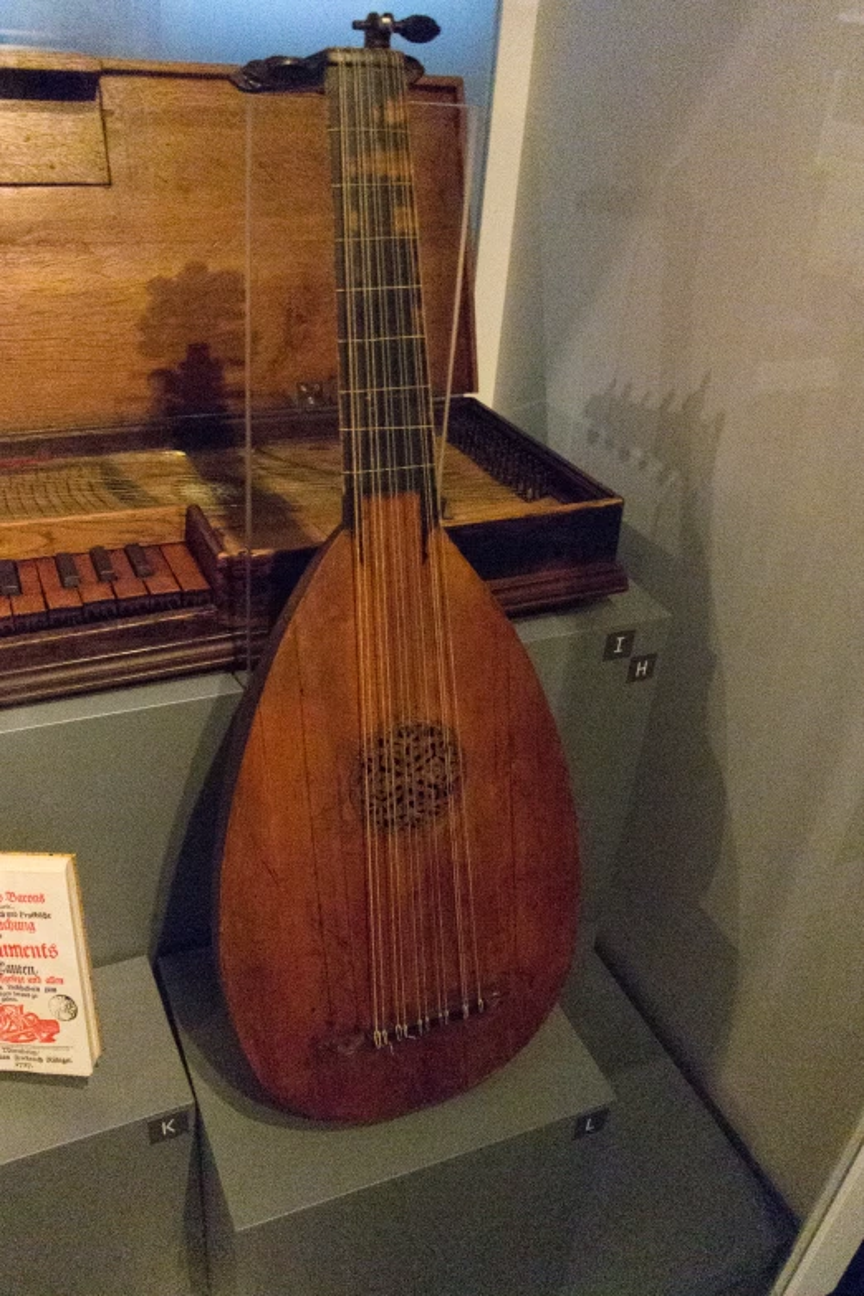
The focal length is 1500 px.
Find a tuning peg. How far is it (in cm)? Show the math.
Position in the image: (396, 27)
Edge pixels: (351, 25), (439, 28)
Apparent span = √((439 - 351)² + (28 - 25)²) = 88 px
Physical span ≈ 6.2 cm
Depth = focal length × physical span / apparent span = 1500 × 6.2 / 88 = 105.7 cm
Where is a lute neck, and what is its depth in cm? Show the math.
Position in the image: (379, 285)
Edge pixels: (363, 50), (426, 523)
Apparent span = √((426 - 363)² + (523 - 50)²) = 477 px
Physical span ≈ 33.7 cm
Depth = focal length × physical span / apparent span = 1500 × 33.7 / 477 = 106.0 cm
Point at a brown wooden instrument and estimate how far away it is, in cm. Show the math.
Position in the image: (391, 727)
Edge pixels: (374, 15), (399, 1108)
Apparent span = √((399 - 374)² + (1108 - 15)²) = 1093 px
Physical span ≈ 81.4 cm
Depth = focal length × physical span / apparent span = 1500 × 81.4 / 1093 = 111.7 cm
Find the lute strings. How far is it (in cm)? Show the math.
Position in the image: (389, 556)
Edge pixels: (364, 52), (422, 1028)
Apparent span = √((422 - 364)² + (1028 - 52)²) = 978 px
Physical span ≈ 70.4 cm
Depth = focal length × physical span / apparent span = 1500 × 70.4 / 978 = 108.0 cm
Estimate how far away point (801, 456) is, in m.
1.211
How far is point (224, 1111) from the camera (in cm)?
116.3
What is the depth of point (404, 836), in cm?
112.6
